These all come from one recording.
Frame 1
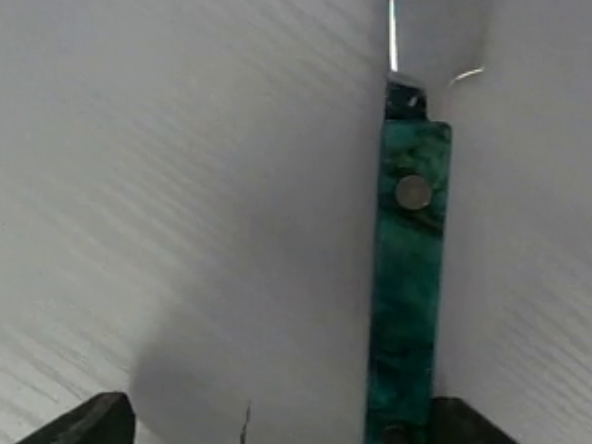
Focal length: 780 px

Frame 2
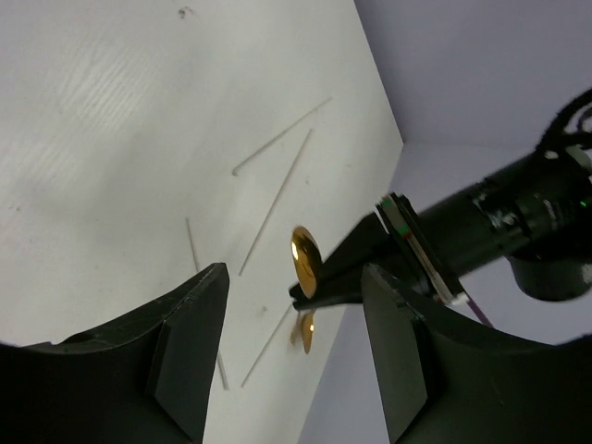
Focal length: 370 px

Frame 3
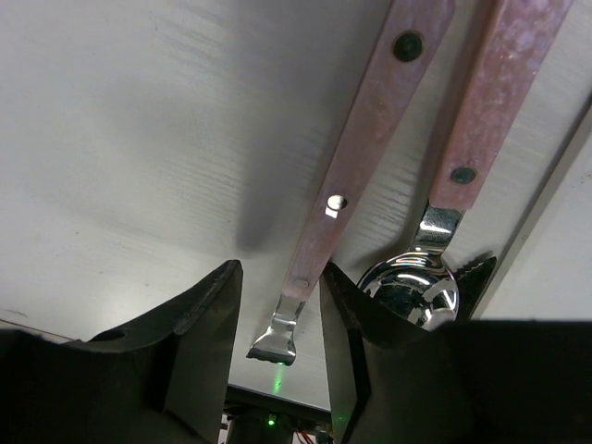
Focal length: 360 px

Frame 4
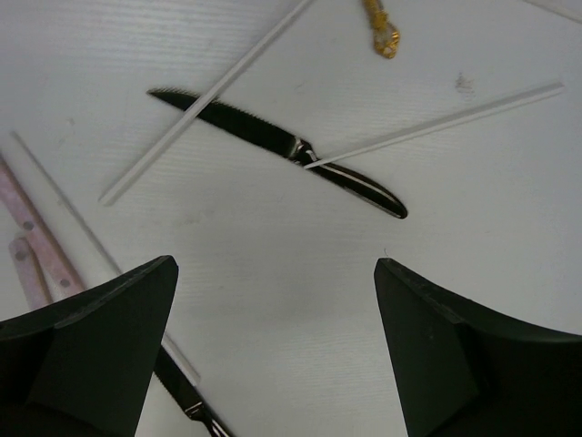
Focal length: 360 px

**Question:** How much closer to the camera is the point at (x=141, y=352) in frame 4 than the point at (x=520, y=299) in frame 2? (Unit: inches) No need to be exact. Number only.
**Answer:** 20

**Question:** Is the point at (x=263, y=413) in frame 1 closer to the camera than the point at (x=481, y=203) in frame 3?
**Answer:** nope

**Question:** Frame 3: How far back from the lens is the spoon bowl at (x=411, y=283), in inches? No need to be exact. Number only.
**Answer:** 5

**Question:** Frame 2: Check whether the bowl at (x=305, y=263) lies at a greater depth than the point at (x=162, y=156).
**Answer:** nope

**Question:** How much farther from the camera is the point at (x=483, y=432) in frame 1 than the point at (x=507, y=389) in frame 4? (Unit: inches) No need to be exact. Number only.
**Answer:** 2

